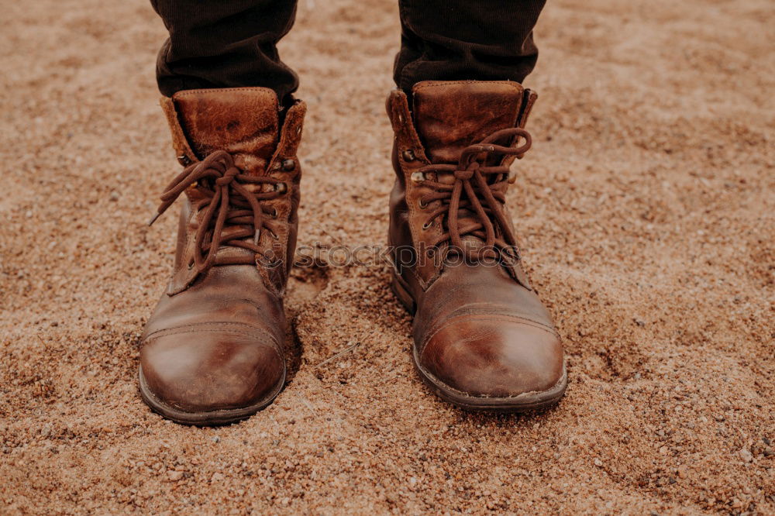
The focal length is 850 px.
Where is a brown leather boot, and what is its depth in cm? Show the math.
Location: (225, 257)
Endpoints: (207, 422), (244, 87)
Apparent span = √((244 − 207)² + (422 − 87)²) = 337 px
True span ≈ 26.3 cm
Distance from the camera = focal length × true span ÷ apparent span = 850 × 26.3 ÷ 337 = 66.3 cm
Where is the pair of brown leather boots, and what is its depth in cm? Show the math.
Location: (425, 239)
Endpoints: (173, 267), (514, 242)
Apparent span = √((514 − 173)² + (267 − 242)²) = 342 px
True span ≈ 26.9 cm
Distance from the camera = focal length × true span ÷ apparent span = 850 × 26.9 ÷ 342 = 66.9 cm
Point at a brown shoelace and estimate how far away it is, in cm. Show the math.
Location: (227, 206)
Endpoints: (205, 158), (247, 263)
Apparent span = √((247 − 205)² + (263 − 158)²) = 113 px
True span ≈ 9.1 cm
Distance from the camera = focal length × true span ÷ apparent span = 850 × 9.1 ÷ 113 = 68.5 cm
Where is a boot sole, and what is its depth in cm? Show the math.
Location: (480, 401)
Endpoints: (390, 288), (547, 407)
Apparent span = √((547 − 390)² + (407 − 288)²) = 197 px
True span ≈ 14.4 cm
Distance from the camera = focal length × true span ÷ apparent span = 850 × 14.4 ÷ 197 = 62.1 cm
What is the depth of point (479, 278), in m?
0.682
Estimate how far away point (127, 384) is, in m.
0.671
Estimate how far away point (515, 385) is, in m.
0.618
